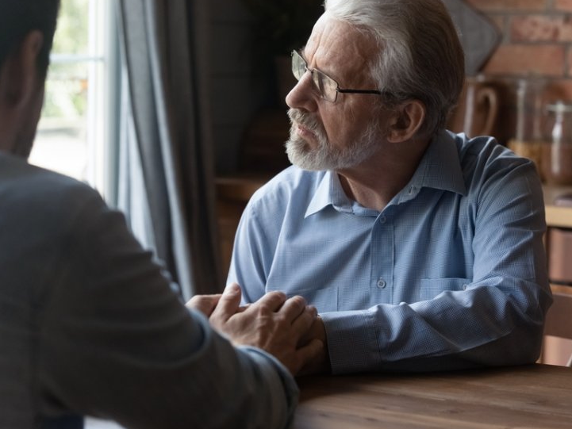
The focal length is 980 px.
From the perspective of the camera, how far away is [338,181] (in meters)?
1.92

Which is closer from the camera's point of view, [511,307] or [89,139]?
[511,307]

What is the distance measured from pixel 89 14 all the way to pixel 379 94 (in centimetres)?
155

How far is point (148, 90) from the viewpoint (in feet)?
10.1

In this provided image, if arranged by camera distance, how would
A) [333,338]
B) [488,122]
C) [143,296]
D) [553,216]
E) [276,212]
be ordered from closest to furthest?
[143,296] → [333,338] → [276,212] → [553,216] → [488,122]

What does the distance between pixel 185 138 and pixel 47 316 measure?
2367mm

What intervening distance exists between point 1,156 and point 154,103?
2.21 meters

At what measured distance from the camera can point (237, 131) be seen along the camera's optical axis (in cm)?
373

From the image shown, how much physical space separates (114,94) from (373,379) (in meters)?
1.99

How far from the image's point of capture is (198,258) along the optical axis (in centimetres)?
325

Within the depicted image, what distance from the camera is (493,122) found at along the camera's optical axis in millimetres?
3409

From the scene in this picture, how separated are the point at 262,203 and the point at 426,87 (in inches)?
15.6

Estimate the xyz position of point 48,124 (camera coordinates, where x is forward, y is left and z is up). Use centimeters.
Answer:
(298, 72, 27)

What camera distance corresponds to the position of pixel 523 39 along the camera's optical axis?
3482 millimetres

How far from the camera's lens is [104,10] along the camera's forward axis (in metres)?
3.17

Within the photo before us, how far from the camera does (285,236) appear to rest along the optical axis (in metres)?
1.92

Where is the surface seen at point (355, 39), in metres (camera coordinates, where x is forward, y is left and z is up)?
(1.85, -0.13, 0.33)

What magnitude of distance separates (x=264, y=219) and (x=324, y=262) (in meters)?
0.16

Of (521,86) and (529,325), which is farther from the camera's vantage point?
(521,86)

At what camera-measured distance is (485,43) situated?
3520 mm

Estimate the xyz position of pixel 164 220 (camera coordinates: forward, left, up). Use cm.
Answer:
(315, 39, -2)

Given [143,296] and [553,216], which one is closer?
[143,296]

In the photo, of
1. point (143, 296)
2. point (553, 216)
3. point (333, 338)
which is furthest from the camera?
point (553, 216)
